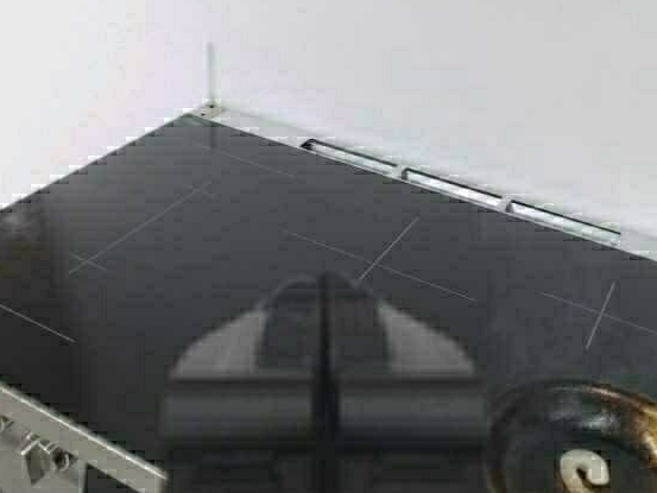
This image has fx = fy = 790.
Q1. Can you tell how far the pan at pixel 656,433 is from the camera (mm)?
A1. Roughly 625 millimetres.

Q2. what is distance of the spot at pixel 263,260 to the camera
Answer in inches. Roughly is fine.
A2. Somewhere near 32 inches.

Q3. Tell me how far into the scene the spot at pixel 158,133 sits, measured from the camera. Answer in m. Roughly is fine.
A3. 1.03 metres.

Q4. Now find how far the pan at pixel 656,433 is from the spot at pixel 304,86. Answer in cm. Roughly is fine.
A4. I get 62 centimetres.

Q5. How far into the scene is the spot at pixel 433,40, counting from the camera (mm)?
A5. Maybe 935 millimetres.

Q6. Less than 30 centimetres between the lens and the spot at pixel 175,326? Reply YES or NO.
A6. NO

